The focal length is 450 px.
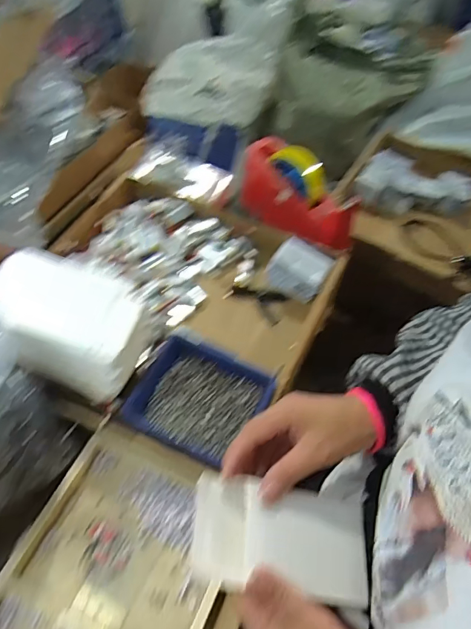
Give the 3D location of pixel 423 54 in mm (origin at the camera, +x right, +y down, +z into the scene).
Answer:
(545, -754, 1304)

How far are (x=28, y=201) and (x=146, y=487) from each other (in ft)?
1.244

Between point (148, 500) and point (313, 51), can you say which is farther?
point (313, 51)

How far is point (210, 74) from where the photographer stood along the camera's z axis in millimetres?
1368

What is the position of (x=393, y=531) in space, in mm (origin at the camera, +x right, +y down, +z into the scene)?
(97, 133, 276)

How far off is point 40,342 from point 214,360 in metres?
0.194

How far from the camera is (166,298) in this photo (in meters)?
0.616

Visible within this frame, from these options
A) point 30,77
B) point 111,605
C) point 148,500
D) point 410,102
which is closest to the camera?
point 111,605

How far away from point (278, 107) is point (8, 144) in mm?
1028

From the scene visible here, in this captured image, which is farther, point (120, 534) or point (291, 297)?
point (291, 297)

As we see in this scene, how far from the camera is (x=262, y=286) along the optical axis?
0.655 metres

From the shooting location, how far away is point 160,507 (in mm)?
482

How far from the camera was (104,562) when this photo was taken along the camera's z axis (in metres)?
0.457

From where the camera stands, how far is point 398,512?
274 mm

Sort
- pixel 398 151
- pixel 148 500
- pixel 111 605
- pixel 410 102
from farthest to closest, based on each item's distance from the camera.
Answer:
pixel 410 102, pixel 398 151, pixel 148 500, pixel 111 605

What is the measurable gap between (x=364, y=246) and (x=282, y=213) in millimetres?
255

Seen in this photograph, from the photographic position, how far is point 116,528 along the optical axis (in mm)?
478

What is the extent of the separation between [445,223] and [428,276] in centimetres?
14.1

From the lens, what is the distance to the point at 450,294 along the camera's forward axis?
93.2 centimetres

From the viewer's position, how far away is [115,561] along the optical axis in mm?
454

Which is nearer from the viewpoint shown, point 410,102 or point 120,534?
point 120,534

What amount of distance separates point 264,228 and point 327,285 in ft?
0.437

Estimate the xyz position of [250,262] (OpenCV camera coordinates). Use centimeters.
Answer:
(2.3, -7.7, 67.3)
